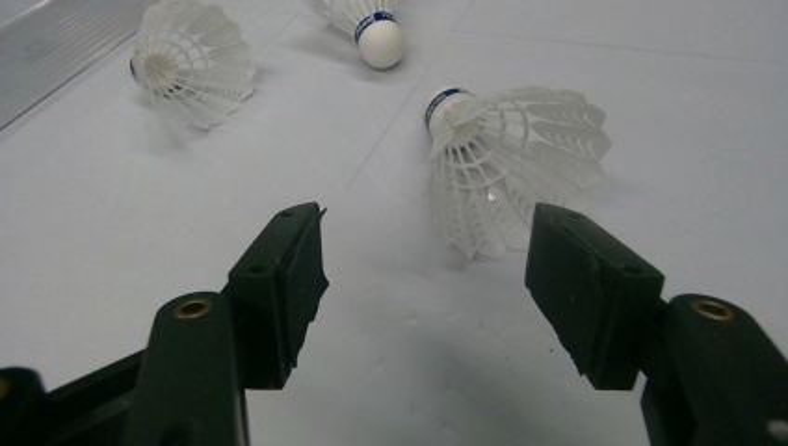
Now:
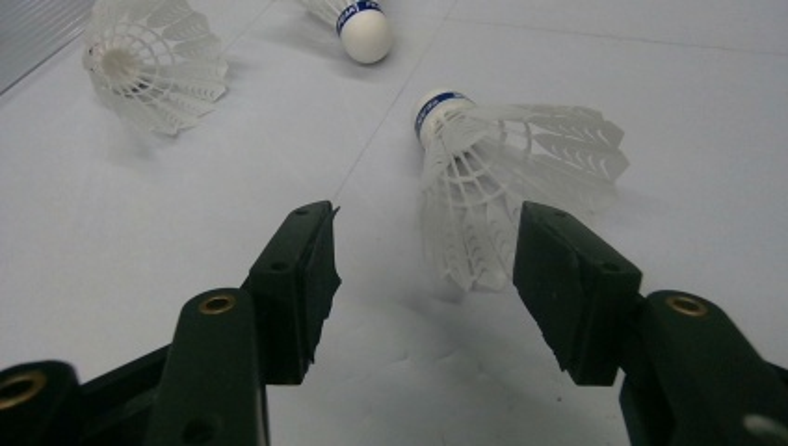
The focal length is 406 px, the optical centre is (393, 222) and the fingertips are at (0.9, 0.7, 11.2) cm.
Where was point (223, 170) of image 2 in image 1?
[250, 159]
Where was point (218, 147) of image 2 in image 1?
[245, 140]
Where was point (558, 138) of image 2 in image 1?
[551, 125]
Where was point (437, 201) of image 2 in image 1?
[443, 182]
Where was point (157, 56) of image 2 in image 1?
[192, 61]
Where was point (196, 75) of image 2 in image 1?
[226, 77]
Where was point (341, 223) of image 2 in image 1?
[356, 205]
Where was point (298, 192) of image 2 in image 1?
[317, 179]
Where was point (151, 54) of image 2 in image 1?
[187, 59]
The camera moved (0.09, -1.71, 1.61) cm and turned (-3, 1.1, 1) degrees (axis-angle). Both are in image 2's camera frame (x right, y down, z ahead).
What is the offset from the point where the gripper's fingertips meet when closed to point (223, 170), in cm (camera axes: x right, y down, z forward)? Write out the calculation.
In image 1: (250, 159)
Lens distortion: small
Without the rotation = (250, 159) rotated by (3, -1.1, -1) degrees = (238, 139)
Shift in y = 139 − 170 = -31 px
Pixels from centre = 139 − 222 = -83 px
Depth = (focal length × move down − pixels from centre × move ahead) ÷ shift = (406 × (-1.71) − (-83) × 1.61) ÷ (-31) = (-694.26 − (-133.63)) ÷ (-31) = -560.63 ÷ (-31) = 18.1 cm
Right of the camera = (x − centre x) × depth ÷ focal length = (223 − 393) × 18.1 ÷ 406 = -7.6 cm
Down from the camera = (y − centre y) × depth ÷ focal length = (170 − 222) × 18.1 ÷ 406 = -2.3 cm
From the fingertips = (right, down, depth) − fingertips = (-7.6, -2.3, 18.1) − (0.9, 0.7, 11.2) = (-8.5, -3.0, 6.9) cm
Would closing now pinch that exact spot? no
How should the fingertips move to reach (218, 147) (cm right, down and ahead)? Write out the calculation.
In image 1: (245, 140)
Lens distortion: small
Without the rotation = (245, 140) rotated by (3, -1.1, -1) degrees = (233, 120)
Shift in y = 120 − 147 = -27 px
Pixels from centre = 120 − 222 = -102 px
Depth = (focal length × move down − pixels from centre × move ahead) ÷ shift = (406 × (-1.71) − (-102) × 1.61) ÷ (-27) = (-694.26 − (-164.22)) ÷ (-27) = -530.04 ÷ (-27) = 19.6 cm
Right of the camera = (x − centre x) × depth ÷ focal length = (218 − 393) × 19.6 ÷ 406 = -8.4 cm
Down from the camera = (y − centre y) × depth ÷ focal length = (147 − 222) × 19.6 ÷ 406 = -3.6 cm
From the fingertips = (right, down, depth) − fingertips = (-8.4, -3.6, 19.6) − (0.9, 0.7, 11.2) = (-9.3, -4.3, 8.4) cm
Would closing now pinch that exact spot? no
